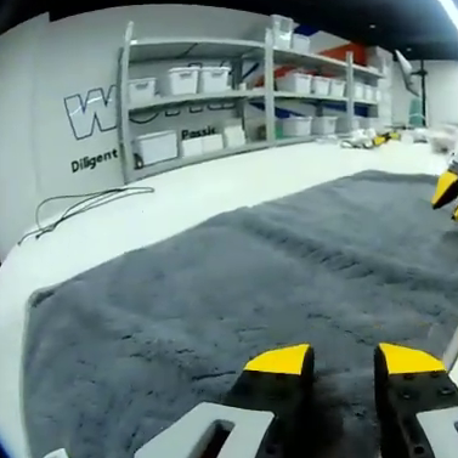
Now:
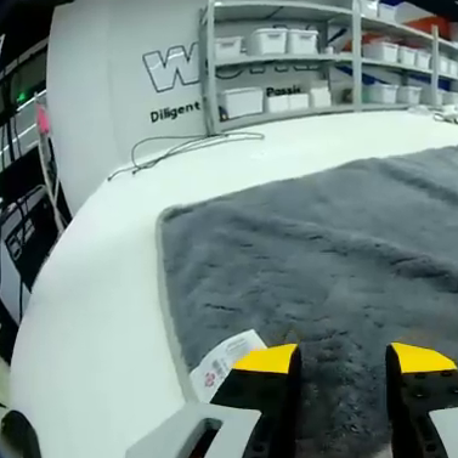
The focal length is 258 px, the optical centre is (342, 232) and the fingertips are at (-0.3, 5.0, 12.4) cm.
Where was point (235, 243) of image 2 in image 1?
[68, 339]
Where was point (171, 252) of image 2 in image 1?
[28, 345]
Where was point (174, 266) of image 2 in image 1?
[27, 364]
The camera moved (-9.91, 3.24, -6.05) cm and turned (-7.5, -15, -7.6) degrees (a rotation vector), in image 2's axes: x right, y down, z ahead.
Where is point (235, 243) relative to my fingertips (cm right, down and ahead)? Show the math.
Same point in image 1: (68, 339)
Lens distortion: too large to triangulate
Depth ≈ 22.6 cm
Right of the camera ≈ -10.1 cm
Down from the camera ≈ 1.0 cm
From the fingertips = (right, down, depth) − fingertips = (-10.1, 1.0, 22.6) − (-0.3, 5.0, 12.4) = (-9.8, -4.0, 10.2) cm
Would closing now pinch that exact spot? no
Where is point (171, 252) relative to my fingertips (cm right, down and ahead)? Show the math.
Same point in image 1: (28, 345)
Lens distortion: too large to triangulate
Depth ≈ 21.3 cm
Right of the camera ≈ -16.8 cm
Down from the camera ≈ 1.9 cm
From the fingertips = (right, down, depth) − fingertips = (-16.8, 1.9, 21.3) − (-0.3, 5.0, 12.4) = (-16.5, -3.1, 8.9) cm
Would closing now pinch that exact spot? no
